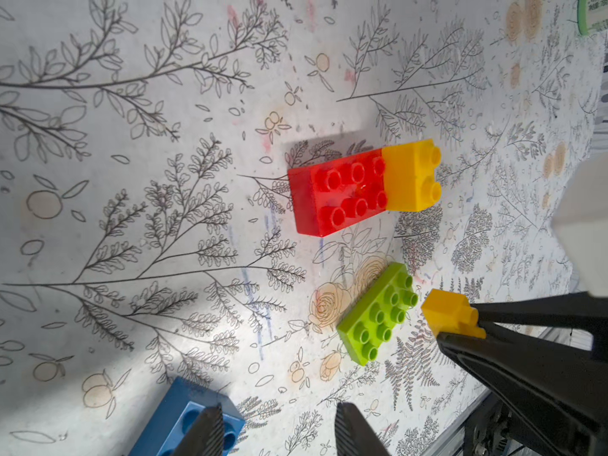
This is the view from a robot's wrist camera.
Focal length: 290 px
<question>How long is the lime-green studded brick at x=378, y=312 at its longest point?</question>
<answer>approximately 6.4 centimeters</answer>
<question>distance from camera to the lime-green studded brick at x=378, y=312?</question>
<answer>approximately 17.8 centimeters</answer>
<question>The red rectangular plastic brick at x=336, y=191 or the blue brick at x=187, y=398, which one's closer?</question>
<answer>the blue brick</answer>
